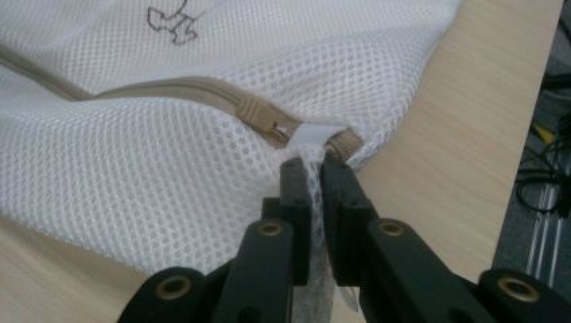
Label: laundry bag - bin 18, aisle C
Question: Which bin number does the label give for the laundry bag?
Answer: Bin 18

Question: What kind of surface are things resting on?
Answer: A light wood-look tabletop

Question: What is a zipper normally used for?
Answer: Opening and closing fabric items

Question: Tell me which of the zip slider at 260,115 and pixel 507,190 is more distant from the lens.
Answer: Pixel 507,190

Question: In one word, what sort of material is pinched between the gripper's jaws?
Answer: Mesh

